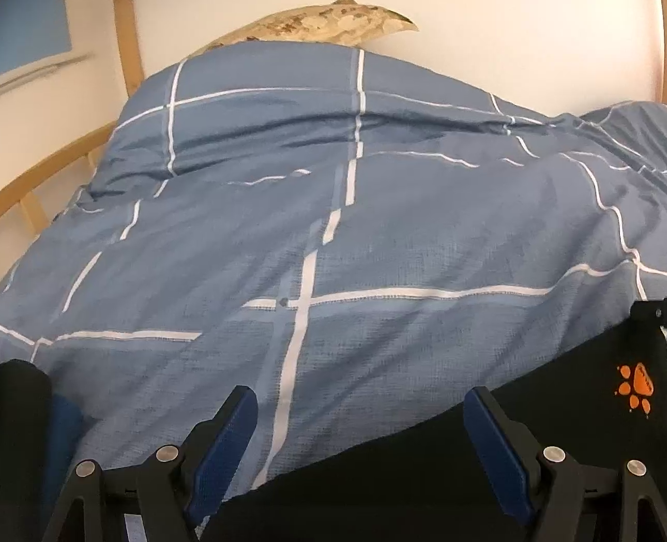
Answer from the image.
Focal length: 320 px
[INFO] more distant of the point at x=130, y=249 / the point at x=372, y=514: the point at x=130, y=249
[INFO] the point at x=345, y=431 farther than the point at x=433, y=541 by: 62 mm
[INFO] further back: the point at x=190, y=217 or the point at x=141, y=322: the point at x=190, y=217
